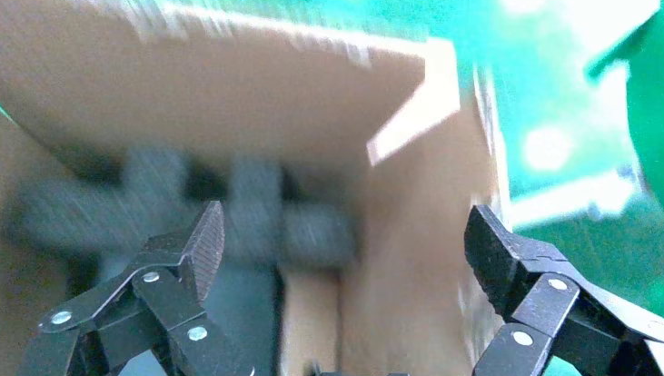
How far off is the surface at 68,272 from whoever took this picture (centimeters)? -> It's 30.3 cm away.
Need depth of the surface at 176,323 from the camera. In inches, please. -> It's about 3.3 in away.
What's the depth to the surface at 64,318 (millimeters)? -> Close to 86 mm.
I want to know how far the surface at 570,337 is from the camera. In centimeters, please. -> Estimated at 9.8 cm.
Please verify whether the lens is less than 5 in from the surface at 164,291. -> yes
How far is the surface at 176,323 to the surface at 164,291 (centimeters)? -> I get 1.3 cm.
